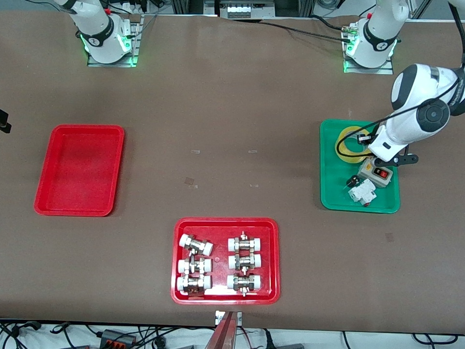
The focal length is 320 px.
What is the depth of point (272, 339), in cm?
94.6
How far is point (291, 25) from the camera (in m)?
1.321
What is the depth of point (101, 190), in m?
1.098
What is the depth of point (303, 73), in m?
1.254
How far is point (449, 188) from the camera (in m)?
1.102
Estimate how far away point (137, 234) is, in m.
1.050
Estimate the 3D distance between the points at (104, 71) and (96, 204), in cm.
54.7
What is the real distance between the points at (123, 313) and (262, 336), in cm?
43.1
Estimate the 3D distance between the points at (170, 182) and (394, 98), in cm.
73.5
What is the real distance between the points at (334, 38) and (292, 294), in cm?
101.4
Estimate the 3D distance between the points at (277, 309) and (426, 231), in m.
0.558
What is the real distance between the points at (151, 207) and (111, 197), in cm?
14.1
